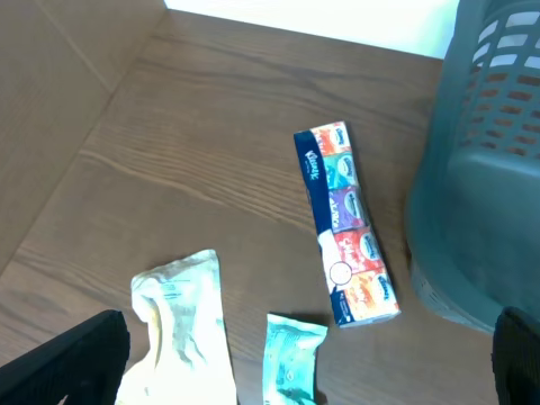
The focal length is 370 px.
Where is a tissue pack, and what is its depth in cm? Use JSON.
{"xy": [348, 241], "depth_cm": 44.5}
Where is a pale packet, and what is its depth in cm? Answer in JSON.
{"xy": [185, 321], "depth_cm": 46.7}
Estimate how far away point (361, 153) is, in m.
0.56
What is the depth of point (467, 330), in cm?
44.8
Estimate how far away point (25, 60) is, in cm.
49.6
